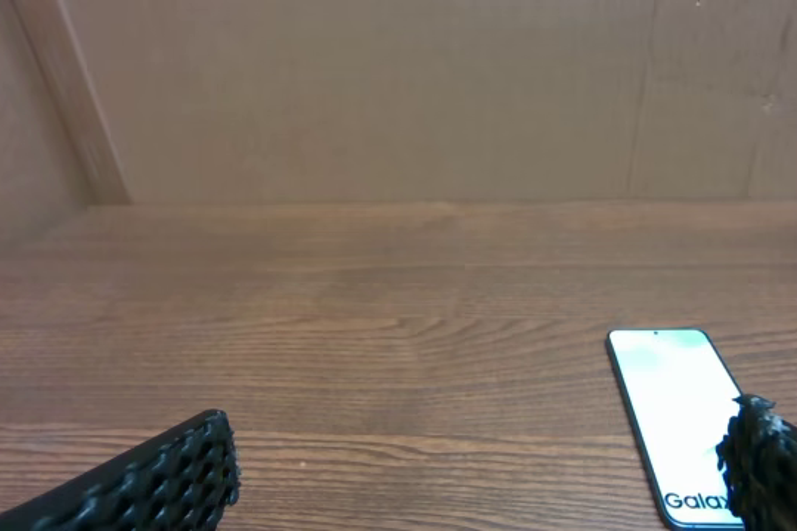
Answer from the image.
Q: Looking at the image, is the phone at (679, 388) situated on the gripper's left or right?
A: right
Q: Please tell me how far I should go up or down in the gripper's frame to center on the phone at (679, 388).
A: down 14.0 centimeters
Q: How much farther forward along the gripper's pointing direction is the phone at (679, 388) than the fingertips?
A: 17.8 centimeters
